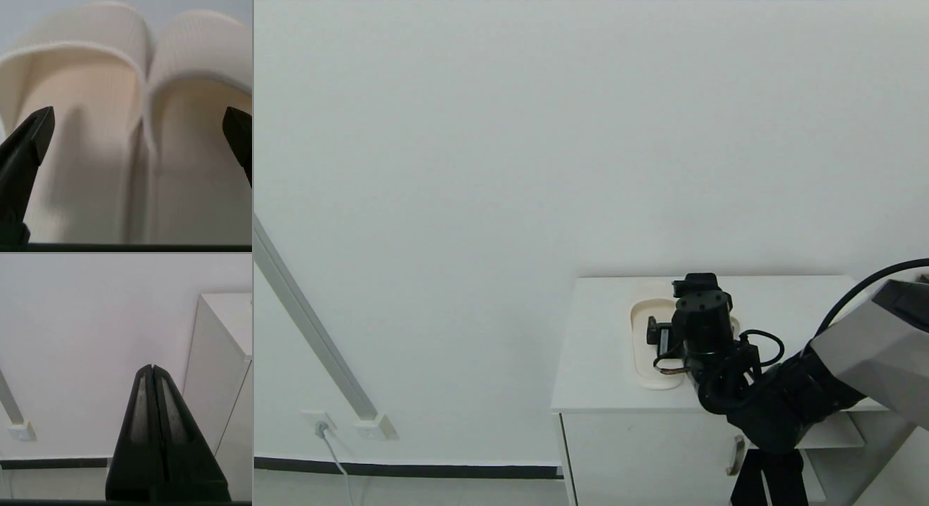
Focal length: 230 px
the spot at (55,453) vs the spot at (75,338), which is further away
Farther: the spot at (55,453)
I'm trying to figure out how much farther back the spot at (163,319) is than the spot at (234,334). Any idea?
About 202 mm further away.
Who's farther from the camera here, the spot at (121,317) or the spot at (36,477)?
The spot at (36,477), I'd say.
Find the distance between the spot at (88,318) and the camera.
The camera is 549 mm from the spot at (88,318).
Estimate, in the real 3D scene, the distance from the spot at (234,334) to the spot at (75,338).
Around 374 mm.
